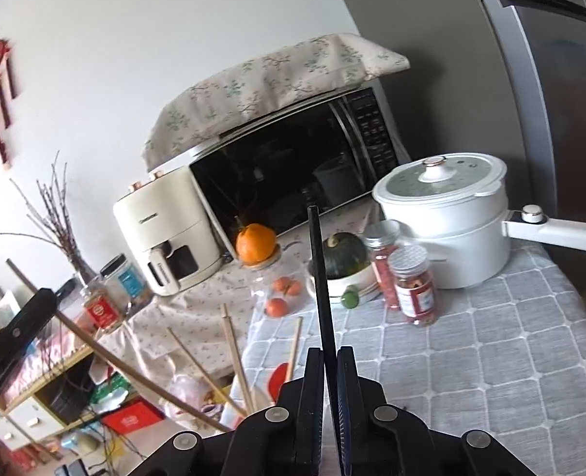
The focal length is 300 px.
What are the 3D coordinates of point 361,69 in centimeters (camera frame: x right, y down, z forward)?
(13.3, -37.4, 56.6)

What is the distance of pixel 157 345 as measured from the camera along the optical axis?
28.43 inches

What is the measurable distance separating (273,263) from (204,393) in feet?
1.42

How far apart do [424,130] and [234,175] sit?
1.853ft

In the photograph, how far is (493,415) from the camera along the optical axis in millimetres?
236

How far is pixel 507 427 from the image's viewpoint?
214 mm

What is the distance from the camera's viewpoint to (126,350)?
725 mm

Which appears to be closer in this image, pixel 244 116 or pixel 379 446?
pixel 379 446

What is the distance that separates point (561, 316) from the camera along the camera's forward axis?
0.28m

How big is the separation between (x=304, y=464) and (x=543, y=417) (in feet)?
1.09

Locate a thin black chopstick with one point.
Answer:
(320,278)

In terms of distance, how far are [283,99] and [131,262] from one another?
579 millimetres

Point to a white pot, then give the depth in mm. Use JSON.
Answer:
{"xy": [446, 210], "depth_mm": 375}

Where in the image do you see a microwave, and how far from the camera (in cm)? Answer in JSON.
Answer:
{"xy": [291, 166], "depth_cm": 64.6}

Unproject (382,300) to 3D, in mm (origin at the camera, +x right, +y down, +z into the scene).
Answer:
(161, 111, 513)

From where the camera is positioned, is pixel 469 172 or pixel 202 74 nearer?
pixel 469 172

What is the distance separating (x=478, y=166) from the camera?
42.2 centimetres

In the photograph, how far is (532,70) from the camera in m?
0.34

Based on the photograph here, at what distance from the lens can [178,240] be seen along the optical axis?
0.70 metres
